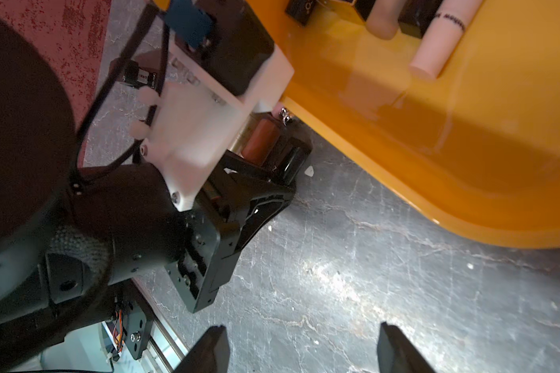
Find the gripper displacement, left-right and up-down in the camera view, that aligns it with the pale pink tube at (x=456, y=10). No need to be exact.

right: 85 millimetres / up: 105 millimetres

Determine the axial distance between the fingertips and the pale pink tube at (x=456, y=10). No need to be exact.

110 millimetres

